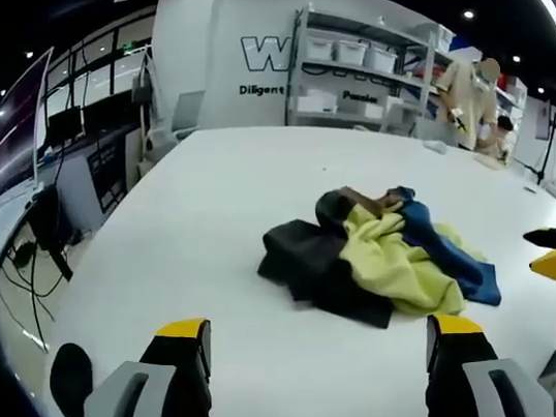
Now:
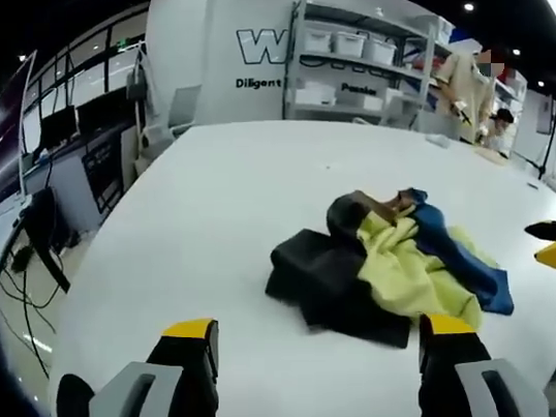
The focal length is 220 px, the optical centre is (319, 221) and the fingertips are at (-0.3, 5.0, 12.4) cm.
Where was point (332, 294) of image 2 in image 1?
[317, 274]
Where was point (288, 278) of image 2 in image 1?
[278, 259]
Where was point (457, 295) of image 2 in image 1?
[438, 281]
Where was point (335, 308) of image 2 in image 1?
[319, 287]
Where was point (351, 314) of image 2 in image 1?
[334, 293]
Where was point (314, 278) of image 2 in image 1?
[301, 260]
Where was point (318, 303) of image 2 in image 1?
[305, 284]
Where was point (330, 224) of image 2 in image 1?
[319, 215]
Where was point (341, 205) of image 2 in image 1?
[330, 199]
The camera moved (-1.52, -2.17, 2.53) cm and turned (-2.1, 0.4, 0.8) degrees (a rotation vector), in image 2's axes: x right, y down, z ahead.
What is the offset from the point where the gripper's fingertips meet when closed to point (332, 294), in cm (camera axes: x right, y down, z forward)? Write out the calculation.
In image 1: (317, 274)
Lens distortion: too large to triangulate
Depth by eye: about 17.8 cm
Right of the camera: about 1.2 cm
Down from the camera: about 6.2 cm
Offset = (right, down, depth) - fingertips = (1.2, 6.2, 17.8) - (-0.3, 5.0, 12.4) = (1.5, 1.2, 5.4) cm
Between the fingers? no
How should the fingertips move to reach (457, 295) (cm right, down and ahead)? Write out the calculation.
In image 1: (438, 281)
Lens distortion: too large to triangulate
Depth by eye: about 19.3 cm
Right of the camera: about 14.9 cm
Down from the camera: about 8.0 cm
Offset = (right, down, depth) - fingertips = (14.9, 8.0, 19.3) - (-0.3, 5.0, 12.4) = (15.2, 3.0, 6.9) cm
Between the fingers? no
